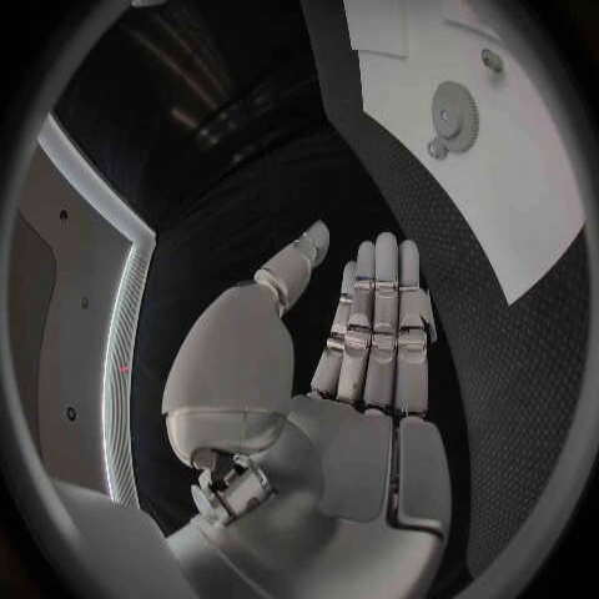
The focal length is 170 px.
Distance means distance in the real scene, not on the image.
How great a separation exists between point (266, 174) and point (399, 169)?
105.9cm

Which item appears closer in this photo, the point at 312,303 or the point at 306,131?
the point at 312,303

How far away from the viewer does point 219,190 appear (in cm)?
119.1

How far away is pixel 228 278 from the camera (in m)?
0.877

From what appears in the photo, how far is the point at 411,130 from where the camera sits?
0.157 metres

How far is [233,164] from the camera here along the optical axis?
3.736ft

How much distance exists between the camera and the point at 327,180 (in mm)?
860

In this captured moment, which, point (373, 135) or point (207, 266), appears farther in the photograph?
point (207, 266)

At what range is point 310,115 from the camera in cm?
94.4

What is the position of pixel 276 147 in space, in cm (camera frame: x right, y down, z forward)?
(-19.5, -94.2, 110.4)

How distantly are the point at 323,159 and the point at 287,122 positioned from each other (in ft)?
1.320

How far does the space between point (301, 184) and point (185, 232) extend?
1.026 meters

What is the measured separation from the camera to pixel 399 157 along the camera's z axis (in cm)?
20.9

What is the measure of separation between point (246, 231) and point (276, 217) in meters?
0.194

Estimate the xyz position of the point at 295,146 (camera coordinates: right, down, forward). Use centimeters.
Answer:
(-4.7, -89.0, 103.8)

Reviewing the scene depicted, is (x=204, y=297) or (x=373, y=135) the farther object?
(x=204, y=297)

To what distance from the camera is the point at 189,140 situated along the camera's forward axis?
86.2 centimetres
